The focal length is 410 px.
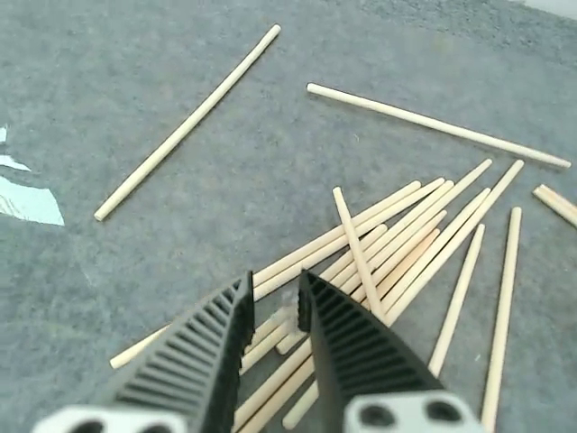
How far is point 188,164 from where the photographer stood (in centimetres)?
18.7

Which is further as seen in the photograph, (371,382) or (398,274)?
(398,274)

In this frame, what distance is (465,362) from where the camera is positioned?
0.639 ft

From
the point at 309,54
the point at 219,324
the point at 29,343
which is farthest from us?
the point at 309,54

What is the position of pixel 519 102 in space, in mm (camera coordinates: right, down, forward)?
(153, -71, 265)

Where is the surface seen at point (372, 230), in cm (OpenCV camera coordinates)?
(4.5, 0.9, 20.1)

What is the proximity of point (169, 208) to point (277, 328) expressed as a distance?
69 millimetres

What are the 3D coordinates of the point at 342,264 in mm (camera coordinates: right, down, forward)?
(28, 24, 187)

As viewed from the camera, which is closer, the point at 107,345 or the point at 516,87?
the point at 107,345

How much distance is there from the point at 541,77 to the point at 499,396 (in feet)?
0.70

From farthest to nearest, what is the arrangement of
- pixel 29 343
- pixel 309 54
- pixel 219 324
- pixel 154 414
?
pixel 309 54 → pixel 29 343 → pixel 219 324 → pixel 154 414

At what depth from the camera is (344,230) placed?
0.20 m

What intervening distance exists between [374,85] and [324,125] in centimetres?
4.5

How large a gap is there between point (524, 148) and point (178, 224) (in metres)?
0.21

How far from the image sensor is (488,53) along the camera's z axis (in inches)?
10.64

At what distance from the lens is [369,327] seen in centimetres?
10.2

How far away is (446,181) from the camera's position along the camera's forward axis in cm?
22.5

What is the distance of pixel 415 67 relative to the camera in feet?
0.81

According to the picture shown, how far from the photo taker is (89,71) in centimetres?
19.1

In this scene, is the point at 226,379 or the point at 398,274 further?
the point at 398,274

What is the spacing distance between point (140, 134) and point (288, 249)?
84 millimetres

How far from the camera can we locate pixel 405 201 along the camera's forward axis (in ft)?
0.69

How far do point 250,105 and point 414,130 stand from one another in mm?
94
